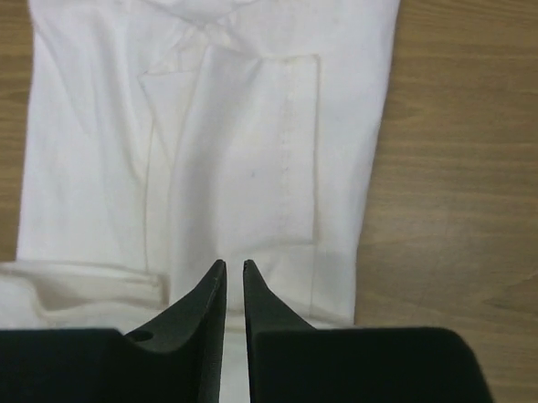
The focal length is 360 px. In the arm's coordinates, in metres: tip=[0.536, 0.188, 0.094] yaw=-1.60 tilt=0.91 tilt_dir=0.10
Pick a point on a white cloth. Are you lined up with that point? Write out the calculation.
White cloth: at (204, 129)
Spot straight below the gripper: (259, 255)
Gap right in the image ≈ -0.032 m
Gap up in the image ≈ 0.078 m
Image right, in the arm's axes = (cos(yaw), sin(yaw)) = (cos(-1.60), sin(-1.60)) = (-0.029, -1.000)
Image up, in the arm's axes = (-sin(yaw), cos(yaw)) = (1.000, -0.029)
Move = gap right × image right + gap up × image up = -0.032 × (-0.029, -1.000) + 0.078 × (1.000, -0.029) = (0.079, 0.030) m
New position = tip + move = (0.536, 0.188) + (0.079, 0.030) = (0.615, 0.218) m
Length of the move = √(0.079² + 0.030²) = 0.085 m
Lined up (within 0.02 m)? 0.085 ≥ 0.02, so no
